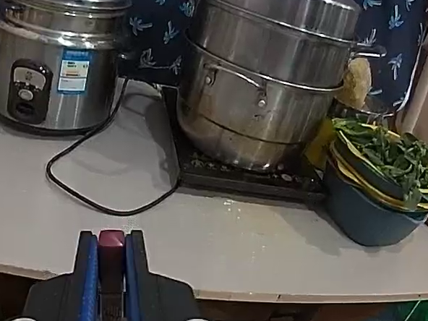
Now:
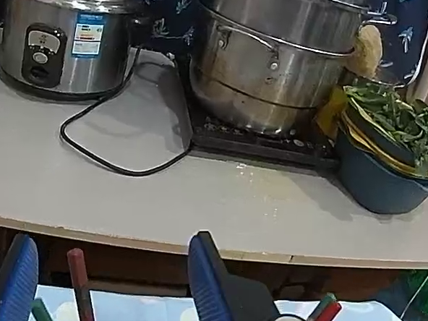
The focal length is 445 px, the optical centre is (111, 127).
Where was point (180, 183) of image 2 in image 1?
[167, 222]
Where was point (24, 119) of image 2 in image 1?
[10, 156]
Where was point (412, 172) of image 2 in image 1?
[401, 206]
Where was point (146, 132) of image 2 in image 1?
[133, 169]
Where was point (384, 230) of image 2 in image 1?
[372, 263]
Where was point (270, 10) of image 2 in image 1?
[257, 46]
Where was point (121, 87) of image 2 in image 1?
[108, 121]
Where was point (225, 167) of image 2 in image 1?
[213, 203]
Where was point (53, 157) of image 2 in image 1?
[39, 197]
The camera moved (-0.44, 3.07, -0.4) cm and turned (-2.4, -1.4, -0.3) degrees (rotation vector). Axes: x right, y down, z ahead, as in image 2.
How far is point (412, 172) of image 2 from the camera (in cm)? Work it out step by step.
Match in image 1: (401, 206)
Lens distortion: too large to triangulate
Depth by eye: about 57.4 cm
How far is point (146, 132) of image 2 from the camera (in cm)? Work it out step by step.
Match in image 1: (133, 169)
Lens distortion: small
Without the rotation = (133, 169) rotated by (2.4, 1.4, 0.3) degrees = (144, 150)
Shift in y = 150 - 132 = 18 px
Pixels from centre = 150 - 127 = 23 px
Depth = (focal length * move down - pixels from centre * move ahead) / shift = (445 * 3.07 - 23 * (-0.4)) / 18 = (1366.15 - (-9.2)) / 18 = 1375.35 / 18 = 76.4 cm
